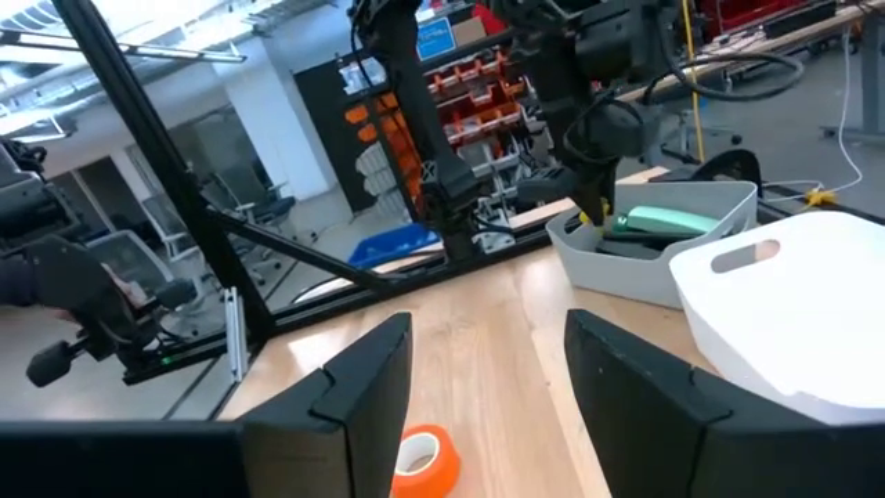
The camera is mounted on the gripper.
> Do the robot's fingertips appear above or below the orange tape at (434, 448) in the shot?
above
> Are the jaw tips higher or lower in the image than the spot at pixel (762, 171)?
lower
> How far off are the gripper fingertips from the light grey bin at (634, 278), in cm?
39.7
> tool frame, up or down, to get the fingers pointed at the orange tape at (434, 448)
down
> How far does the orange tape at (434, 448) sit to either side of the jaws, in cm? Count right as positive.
-1.7
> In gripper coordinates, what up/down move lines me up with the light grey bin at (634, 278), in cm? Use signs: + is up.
-13.3
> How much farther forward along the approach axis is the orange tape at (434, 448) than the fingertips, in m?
0.188
